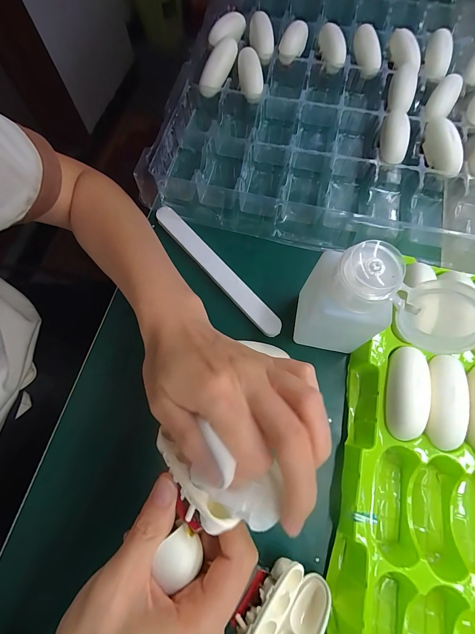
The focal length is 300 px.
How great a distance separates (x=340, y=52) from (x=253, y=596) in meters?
0.524

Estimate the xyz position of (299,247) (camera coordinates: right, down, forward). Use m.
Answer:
(0.060, -0.068, 0.296)

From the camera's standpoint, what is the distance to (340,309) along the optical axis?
19.3cm

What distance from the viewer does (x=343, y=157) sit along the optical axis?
0.305 meters

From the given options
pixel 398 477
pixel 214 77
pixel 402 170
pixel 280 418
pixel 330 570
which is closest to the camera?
pixel 280 418

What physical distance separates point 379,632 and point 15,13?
1.403 m

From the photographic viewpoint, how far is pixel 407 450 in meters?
0.218

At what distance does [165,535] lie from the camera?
0.149 m

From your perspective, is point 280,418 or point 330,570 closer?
point 280,418

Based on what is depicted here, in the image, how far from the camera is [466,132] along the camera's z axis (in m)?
0.326

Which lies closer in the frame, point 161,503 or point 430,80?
point 161,503

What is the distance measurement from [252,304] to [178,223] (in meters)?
0.115

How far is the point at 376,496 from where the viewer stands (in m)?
0.225

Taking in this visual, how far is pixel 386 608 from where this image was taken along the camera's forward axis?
20.6 cm

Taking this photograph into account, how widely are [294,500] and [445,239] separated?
0.284 metres

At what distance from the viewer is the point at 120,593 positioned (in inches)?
5.27

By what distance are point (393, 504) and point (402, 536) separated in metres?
0.020

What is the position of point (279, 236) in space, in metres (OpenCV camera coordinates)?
(0.041, -0.078, 0.295)

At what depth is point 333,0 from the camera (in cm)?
39.9

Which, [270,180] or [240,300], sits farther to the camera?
[270,180]

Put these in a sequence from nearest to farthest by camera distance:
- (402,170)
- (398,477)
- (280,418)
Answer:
(280,418) → (398,477) → (402,170)

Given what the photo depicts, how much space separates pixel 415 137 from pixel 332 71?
0.434ft

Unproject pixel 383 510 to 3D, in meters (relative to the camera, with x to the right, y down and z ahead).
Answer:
(0.106, 0.141, 0.221)
